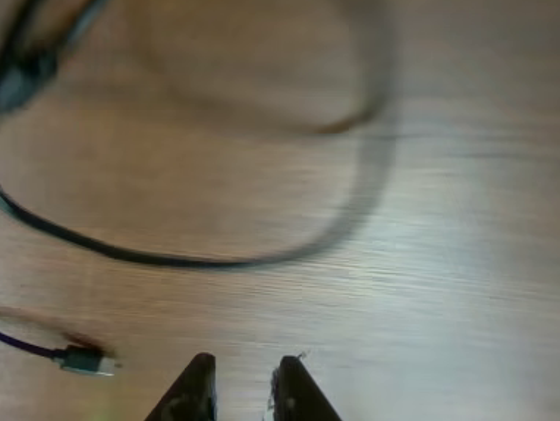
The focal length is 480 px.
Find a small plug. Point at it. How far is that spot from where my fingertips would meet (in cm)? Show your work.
Where the fingertips would meet: pixel (251, 379), depth ~ 9.5 cm
Small plug: pixel (84, 361), depth ~ 22.1 cm
Forward = object depth - fingertip depth = 22.1 - 9.5 = 12.6 cm
Right of the fingertips ~ -7.9 cm
Down from the fingertips ~ 3.7 cm
Straight-line distance = sqrt(forward**2 + right**2 + down**2) = sqrt(12.6**2 + (-7.9)**2 + 3.7**2) = 15.3 cm
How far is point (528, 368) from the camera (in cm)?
27.9
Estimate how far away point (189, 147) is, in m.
0.164
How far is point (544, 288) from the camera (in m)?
0.234
